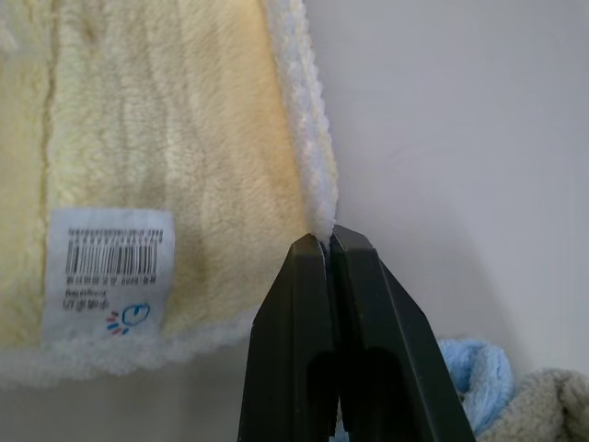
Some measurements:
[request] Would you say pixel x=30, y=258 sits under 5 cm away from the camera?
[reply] No.
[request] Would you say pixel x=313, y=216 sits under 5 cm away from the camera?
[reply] No.
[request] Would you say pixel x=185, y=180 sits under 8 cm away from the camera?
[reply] No.
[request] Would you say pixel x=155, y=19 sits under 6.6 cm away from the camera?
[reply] No.
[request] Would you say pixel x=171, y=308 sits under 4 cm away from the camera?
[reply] No.
